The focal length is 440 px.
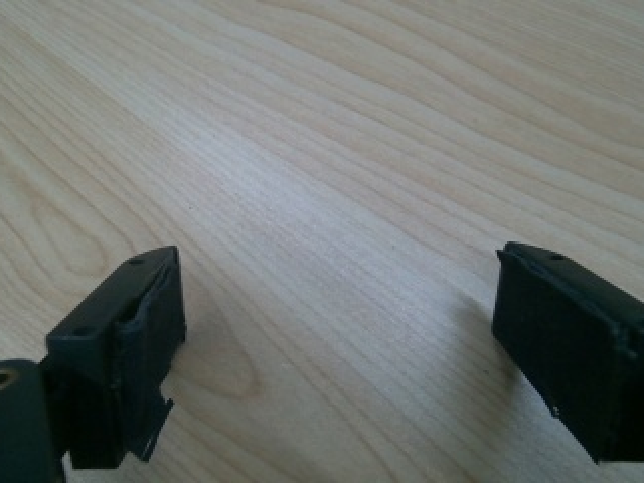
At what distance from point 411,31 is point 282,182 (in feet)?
0.267

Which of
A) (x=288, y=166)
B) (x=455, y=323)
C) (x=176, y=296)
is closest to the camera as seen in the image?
(x=176, y=296)

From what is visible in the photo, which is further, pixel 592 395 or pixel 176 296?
pixel 176 296

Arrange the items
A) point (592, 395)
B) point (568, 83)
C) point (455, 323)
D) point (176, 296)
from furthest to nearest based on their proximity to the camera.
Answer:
point (568, 83), point (455, 323), point (176, 296), point (592, 395)

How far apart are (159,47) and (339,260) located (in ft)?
0.338

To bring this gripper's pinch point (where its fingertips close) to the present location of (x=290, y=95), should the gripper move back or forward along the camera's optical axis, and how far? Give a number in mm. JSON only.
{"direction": "forward", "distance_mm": 29}

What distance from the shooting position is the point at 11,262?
0.360 ft

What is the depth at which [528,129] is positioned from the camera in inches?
5.46

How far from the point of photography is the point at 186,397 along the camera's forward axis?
9.6 centimetres

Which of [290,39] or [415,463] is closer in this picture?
[415,463]

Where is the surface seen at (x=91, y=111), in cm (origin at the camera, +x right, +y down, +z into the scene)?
(-7.3, -4.1, 13.6)

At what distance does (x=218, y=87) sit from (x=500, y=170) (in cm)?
9.2

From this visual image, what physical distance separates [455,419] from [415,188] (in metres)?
0.062

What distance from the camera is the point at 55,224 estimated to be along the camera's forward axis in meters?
0.116

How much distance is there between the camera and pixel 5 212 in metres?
0.117

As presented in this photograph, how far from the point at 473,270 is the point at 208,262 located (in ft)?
0.225

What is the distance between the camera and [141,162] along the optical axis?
0.127m

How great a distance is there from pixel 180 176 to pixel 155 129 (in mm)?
20

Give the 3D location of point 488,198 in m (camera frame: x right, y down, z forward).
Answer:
(0.047, -0.012, 0.126)

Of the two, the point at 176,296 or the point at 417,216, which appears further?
the point at 417,216

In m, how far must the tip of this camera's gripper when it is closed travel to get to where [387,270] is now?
0.013

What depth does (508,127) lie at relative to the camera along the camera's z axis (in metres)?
0.139

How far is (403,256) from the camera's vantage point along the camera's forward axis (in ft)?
0.379

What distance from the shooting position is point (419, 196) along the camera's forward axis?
0.125 meters

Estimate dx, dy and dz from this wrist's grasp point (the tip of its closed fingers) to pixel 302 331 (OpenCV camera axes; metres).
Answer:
(-0.009, 0.015, -0.008)

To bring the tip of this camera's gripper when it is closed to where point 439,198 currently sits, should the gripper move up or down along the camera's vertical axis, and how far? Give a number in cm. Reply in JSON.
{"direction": "up", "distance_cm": 1.9}

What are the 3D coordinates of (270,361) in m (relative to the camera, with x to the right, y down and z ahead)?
(-0.012, 0.028, 0.101)
